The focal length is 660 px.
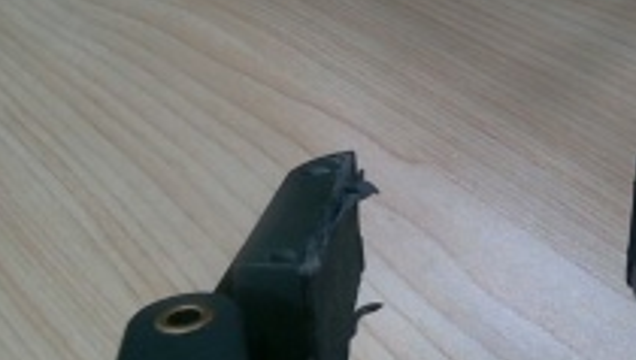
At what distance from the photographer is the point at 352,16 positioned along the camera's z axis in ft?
0.76

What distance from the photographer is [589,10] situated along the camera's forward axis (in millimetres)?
201

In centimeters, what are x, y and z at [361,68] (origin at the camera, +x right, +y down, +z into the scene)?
(1.5, -3.7, 21.8)

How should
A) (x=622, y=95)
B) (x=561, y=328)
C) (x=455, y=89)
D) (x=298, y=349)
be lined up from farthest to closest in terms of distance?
(x=455, y=89) > (x=622, y=95) > (x=561, y=328) > (x=298, y=349)

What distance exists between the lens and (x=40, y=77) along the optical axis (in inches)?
10.43

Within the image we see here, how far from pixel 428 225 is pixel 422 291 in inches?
0.77

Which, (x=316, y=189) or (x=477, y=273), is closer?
(x=316, y=189)

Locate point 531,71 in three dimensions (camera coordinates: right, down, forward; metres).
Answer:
(0.066, -0.034, 0.196)

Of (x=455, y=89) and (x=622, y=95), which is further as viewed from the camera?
(x=455, y=89)

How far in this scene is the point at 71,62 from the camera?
0.27 m

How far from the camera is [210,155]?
219 mm

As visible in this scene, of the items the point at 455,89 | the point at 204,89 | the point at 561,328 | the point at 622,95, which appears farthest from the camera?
the point at 204,89

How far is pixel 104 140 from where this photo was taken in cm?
23.8

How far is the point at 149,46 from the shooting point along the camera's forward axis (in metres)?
0.26

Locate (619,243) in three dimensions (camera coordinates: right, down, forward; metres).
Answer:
(0.078, 0.017, 0.160)

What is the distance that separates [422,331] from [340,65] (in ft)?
0.32

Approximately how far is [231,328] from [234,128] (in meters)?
0.16

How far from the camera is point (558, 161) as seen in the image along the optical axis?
0.18 meters

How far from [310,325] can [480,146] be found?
128 mm

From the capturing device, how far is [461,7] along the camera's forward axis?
0.717ft

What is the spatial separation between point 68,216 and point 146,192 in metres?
0.03

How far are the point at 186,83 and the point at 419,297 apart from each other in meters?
0.12

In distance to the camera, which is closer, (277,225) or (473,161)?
(277,225)
